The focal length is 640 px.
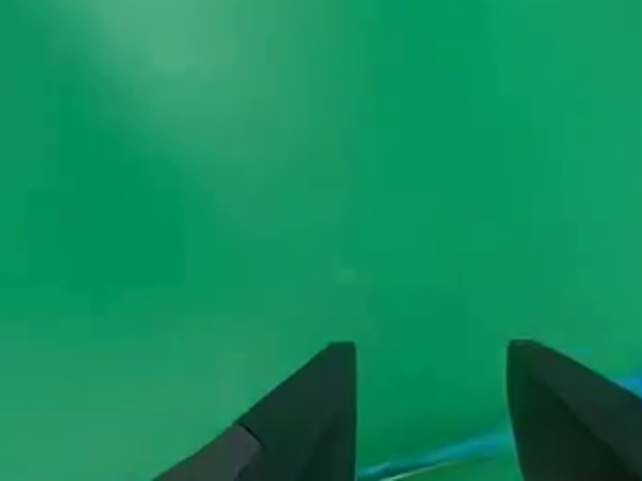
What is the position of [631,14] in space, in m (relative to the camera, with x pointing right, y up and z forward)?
(0.103, 0.075, 0.205)

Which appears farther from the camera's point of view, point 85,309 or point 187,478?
point 85,309

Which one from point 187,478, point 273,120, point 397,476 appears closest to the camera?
point 187,478

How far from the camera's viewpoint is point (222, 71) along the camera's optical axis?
0.210m

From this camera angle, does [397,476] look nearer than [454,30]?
Yes

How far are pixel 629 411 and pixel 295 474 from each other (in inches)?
1.69

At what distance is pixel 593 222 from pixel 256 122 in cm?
10.9

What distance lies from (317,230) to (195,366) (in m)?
0.053

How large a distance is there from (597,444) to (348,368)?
37 mm

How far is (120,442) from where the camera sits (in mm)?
178

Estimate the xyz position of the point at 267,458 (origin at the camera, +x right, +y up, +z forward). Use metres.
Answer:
(-0.005, -0.023, 0.066)

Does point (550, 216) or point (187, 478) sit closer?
point (187, 478)

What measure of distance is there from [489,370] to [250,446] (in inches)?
4.83

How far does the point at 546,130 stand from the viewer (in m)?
0.196

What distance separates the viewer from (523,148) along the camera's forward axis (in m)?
0.195

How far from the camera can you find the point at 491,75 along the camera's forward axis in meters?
0.203

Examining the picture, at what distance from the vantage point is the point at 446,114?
7.87 inches

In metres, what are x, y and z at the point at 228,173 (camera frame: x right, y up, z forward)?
(-0.028, 0.020, 0.200)

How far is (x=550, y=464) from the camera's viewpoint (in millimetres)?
83

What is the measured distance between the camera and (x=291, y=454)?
0.217 ft

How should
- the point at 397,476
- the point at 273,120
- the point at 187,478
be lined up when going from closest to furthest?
the point at 187,478 → the point at 397,476 → the point at 273,120

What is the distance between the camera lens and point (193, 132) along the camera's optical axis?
0.671 ft

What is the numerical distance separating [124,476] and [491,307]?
113 millimetres
